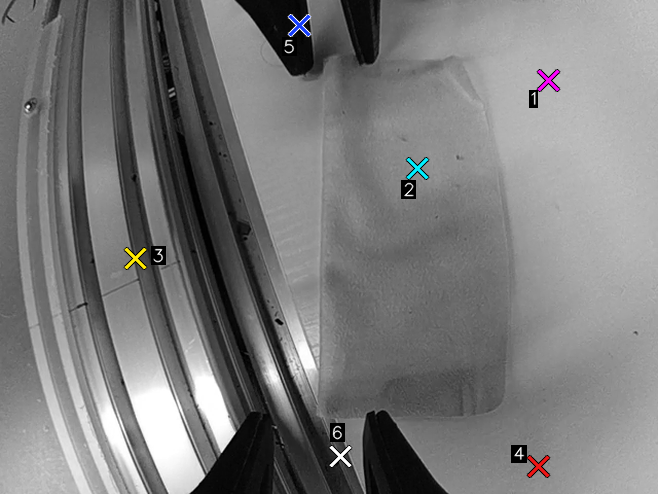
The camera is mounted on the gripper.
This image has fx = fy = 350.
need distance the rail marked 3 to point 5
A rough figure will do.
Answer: 11 cm
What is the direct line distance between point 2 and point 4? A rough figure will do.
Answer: 13 cm
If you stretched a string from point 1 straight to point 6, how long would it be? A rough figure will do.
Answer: 19 cm
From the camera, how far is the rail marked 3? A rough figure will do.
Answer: 12 cm
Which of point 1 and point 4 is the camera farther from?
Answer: Point 1
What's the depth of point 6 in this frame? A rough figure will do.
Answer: 12 cm
